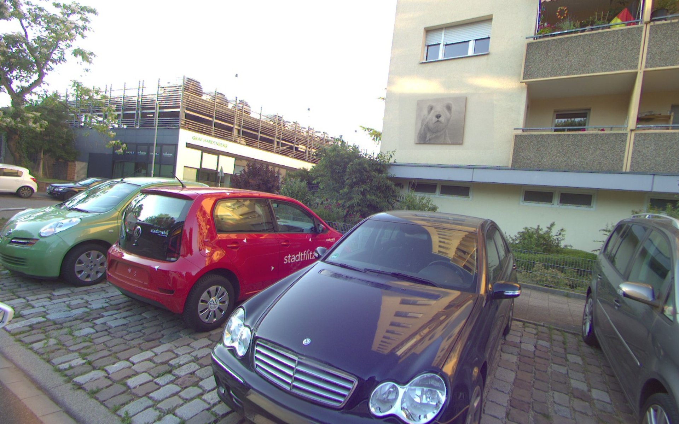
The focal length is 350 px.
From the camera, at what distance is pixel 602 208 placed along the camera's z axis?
1004 cm

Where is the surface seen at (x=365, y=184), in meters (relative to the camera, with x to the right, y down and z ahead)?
(0.93, -1.37, 13.34)

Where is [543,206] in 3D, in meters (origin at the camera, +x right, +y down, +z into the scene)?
(6.31, -0.45, 10.89)

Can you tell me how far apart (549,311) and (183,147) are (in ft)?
92.9

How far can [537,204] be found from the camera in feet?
36.0

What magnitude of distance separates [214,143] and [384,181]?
2228cm

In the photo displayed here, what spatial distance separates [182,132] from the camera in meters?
27.7

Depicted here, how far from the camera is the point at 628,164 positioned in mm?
9364

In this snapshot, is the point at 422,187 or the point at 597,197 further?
the point at 422,187

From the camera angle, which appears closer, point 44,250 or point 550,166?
point 44,250

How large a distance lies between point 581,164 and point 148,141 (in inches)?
1202

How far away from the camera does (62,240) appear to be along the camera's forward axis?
180 inches

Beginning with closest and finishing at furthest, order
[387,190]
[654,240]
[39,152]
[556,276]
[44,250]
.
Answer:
[654,240], [44,250], [556,276], [387,190], [39,152]

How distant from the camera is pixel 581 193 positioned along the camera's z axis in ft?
34.1

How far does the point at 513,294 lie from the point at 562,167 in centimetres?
936

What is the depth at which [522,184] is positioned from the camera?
34.4ft

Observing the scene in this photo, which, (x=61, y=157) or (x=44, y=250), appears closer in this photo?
(x=44, y=250)

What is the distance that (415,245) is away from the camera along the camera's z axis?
4.11 meters

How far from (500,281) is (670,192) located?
8.87 m

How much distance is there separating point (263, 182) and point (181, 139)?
17.6 m

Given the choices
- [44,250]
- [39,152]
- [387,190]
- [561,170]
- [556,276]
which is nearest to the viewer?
[44,250]

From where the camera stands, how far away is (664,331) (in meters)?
2.26

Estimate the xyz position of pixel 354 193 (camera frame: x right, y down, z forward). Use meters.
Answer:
(0.48, -0.95, 12.25)
